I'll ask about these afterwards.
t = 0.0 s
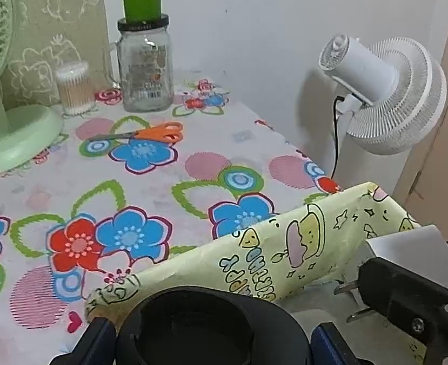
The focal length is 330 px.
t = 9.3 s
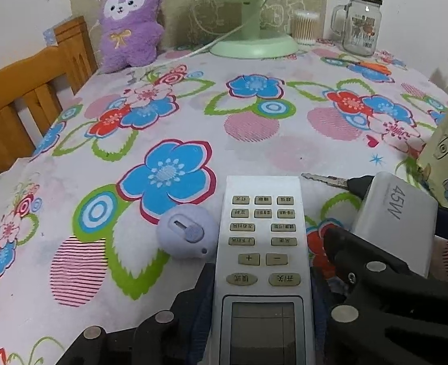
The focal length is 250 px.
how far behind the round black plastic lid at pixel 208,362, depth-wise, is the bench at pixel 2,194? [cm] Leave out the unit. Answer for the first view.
23.8
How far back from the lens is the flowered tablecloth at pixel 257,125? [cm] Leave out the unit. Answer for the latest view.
24.0
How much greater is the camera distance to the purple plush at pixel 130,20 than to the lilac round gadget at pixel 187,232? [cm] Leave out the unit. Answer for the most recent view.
22.4
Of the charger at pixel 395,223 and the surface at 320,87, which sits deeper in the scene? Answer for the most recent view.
surface at 320,87
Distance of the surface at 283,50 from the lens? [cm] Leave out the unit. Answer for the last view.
39.8
